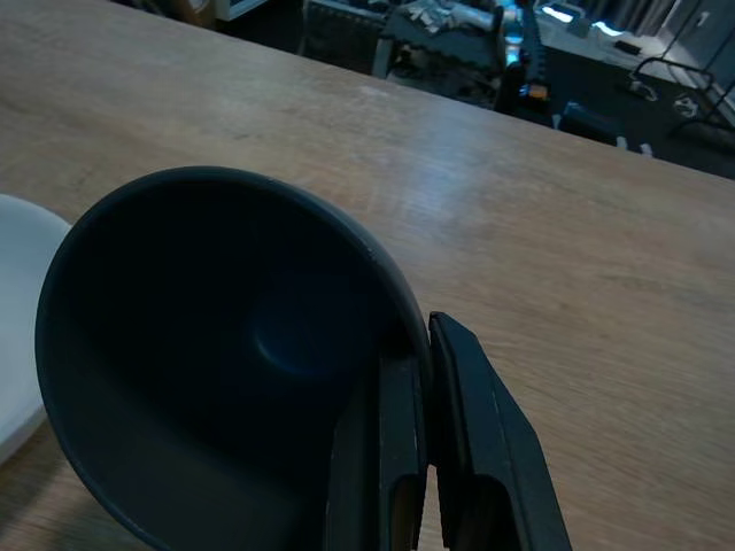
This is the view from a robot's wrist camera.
- Given the surface at (66, 102) and the surface at (162, 180), return the one closer to the camera.
- the surface at (162, 180)
- I'm trying to figure out how much farther back the surface at (31, 24) is than the surface at (116, 105). Any idea? Use cm.
- 6.0 cm
- Please tell me the depth of the surface at (25, 141) as seen from the camera. Use cm.
- 28.3 cm
